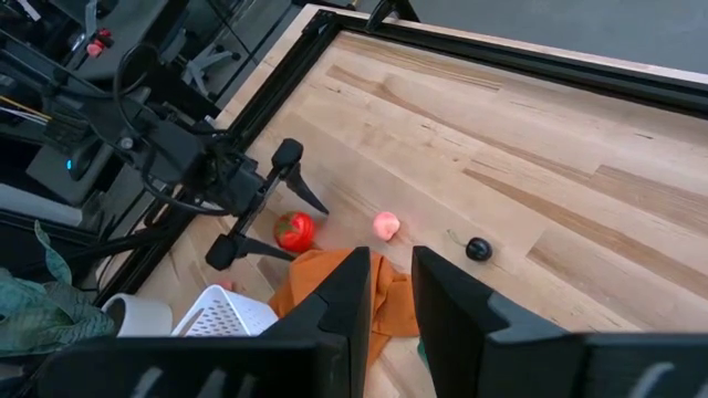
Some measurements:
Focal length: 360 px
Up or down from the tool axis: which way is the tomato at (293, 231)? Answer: down
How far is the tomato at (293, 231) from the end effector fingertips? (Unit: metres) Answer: 0.365 metres
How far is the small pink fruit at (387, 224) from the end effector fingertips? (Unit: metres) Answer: 0.309 metres
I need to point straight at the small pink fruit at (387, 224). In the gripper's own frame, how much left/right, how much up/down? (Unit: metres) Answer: 0.020 metres right; 0.119 metres down
